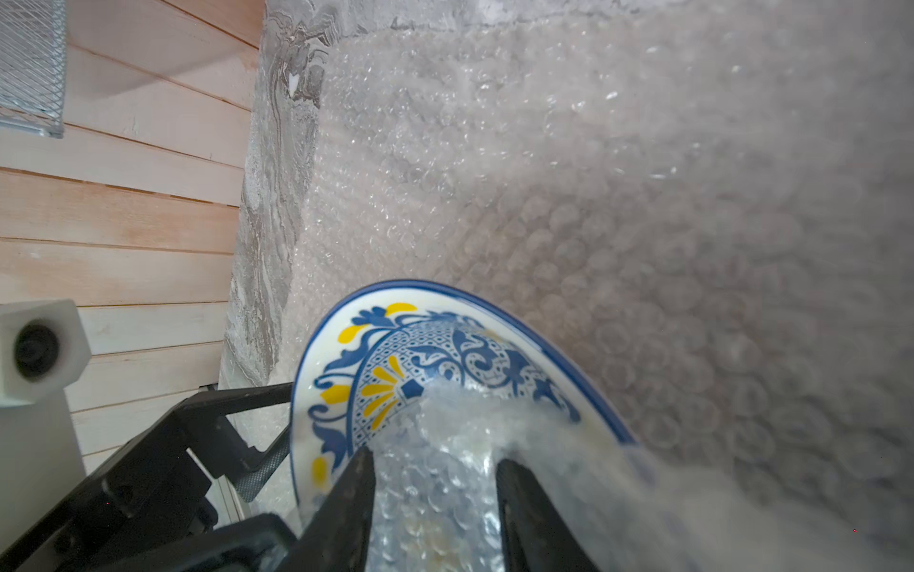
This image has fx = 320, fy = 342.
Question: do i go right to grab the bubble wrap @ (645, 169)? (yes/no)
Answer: Yes.

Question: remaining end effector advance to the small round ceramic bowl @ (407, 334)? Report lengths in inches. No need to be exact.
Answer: About 1 in.

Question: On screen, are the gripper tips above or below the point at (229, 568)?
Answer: Above.

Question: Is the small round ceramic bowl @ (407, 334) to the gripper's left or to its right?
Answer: Left.

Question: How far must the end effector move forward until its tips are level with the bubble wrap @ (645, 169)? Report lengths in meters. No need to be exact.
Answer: About 0.04 m.

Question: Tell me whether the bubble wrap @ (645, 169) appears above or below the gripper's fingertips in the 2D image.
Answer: Above.

